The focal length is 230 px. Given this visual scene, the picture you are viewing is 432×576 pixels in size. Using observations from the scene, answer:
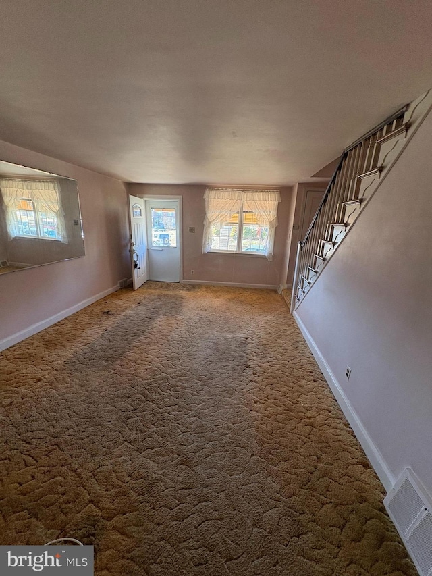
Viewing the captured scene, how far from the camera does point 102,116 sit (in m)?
1.78

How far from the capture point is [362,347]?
5.79 ft

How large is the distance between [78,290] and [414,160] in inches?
171

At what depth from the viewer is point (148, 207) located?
5.38 metres

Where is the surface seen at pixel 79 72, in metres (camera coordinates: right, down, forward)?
(-0.75, -1.18, 1.25)

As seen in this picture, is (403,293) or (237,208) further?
(237,208)

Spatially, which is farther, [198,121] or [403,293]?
[198,121]

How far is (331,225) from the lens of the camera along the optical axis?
2623mm

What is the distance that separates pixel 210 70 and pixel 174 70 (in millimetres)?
195

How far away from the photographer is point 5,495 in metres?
1.28

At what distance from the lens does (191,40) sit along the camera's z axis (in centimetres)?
101

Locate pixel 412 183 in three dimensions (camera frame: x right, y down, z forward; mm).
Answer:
(1195, -638, 1395)

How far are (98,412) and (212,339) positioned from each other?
5.13 ft

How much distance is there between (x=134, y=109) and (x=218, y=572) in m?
2.69

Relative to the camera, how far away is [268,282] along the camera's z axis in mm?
5441

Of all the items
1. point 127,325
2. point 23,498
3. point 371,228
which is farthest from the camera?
point 127,325

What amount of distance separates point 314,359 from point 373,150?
7.04ft

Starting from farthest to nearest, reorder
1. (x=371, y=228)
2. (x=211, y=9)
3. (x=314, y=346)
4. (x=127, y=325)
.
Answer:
(x=127, y=325), (x=314, y=346), (x=371, y=228), (x=211, y=9)

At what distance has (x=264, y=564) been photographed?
1.04 meters

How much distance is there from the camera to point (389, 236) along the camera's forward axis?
1.54 metres

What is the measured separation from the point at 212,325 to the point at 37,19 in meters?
3.12

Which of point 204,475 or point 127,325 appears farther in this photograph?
point 127,325

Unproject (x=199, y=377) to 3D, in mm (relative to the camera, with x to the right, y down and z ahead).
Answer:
(-168, 909, 2318)
